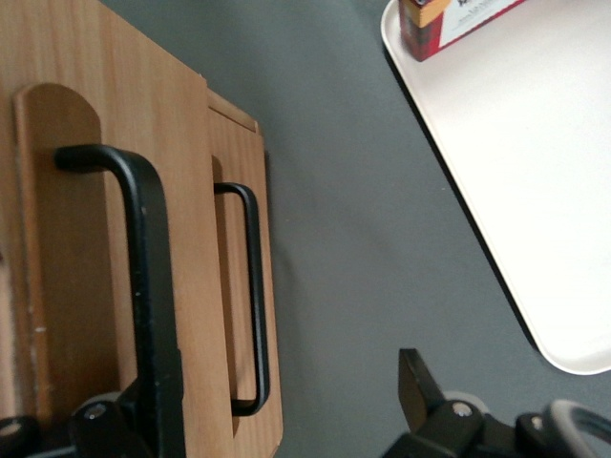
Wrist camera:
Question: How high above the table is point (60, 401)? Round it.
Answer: Its height is 28 cm.

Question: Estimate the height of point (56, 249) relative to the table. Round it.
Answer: Its height is 27 cm.

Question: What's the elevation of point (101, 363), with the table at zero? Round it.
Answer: It's 26 cm up.

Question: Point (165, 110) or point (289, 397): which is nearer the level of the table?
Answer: Point (289, 397) is lower.

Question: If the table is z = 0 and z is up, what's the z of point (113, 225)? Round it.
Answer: It's 24 cm up.

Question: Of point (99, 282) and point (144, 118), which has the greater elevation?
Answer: It's point (99, 282).

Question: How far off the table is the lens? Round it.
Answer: The camera is at 37 cm.

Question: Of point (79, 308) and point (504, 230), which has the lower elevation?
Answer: Point (504, 230) is lower.

